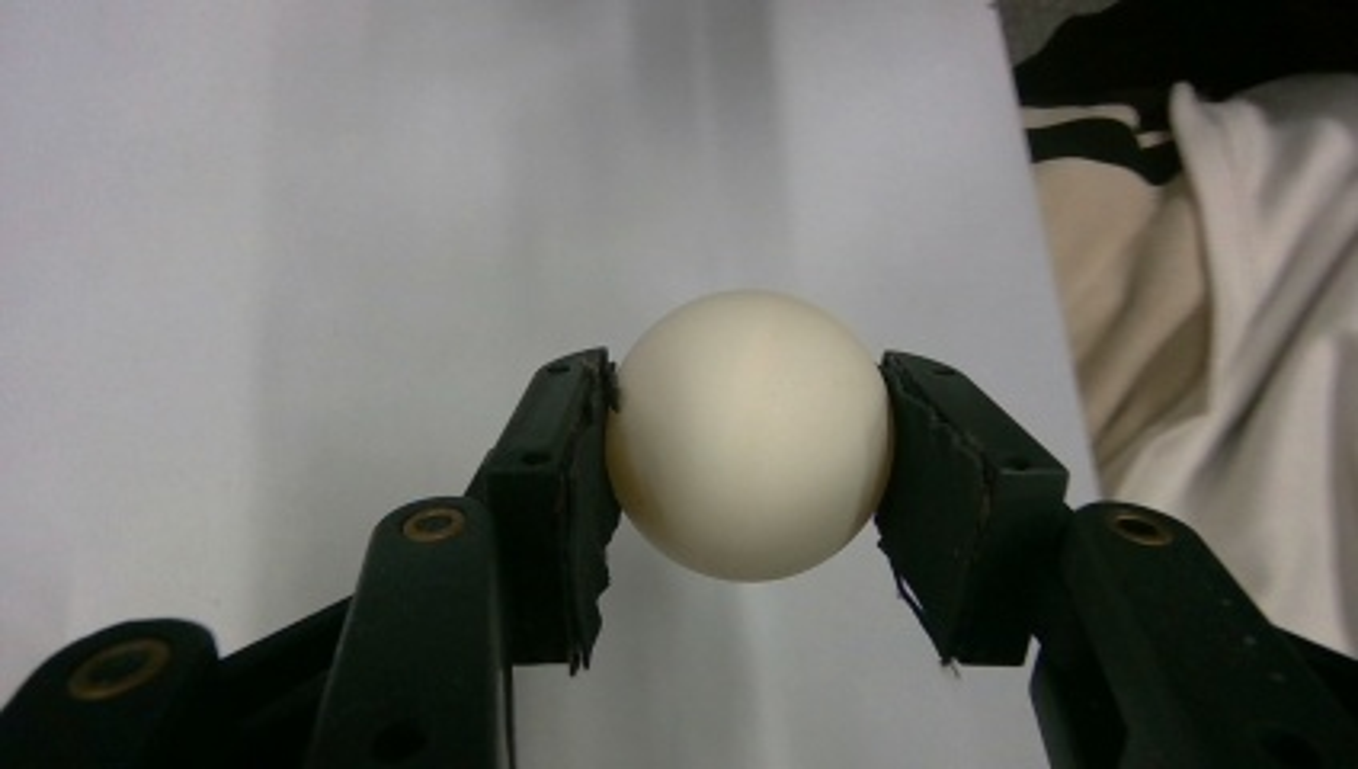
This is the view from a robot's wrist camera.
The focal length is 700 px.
the white ping-pong ball @ (x=751, y=418) width, estimated: 3.3 centimeters
the white ping-pong ball @ (x=751, y=418) distance from viewpoint: 7.3 centimeters
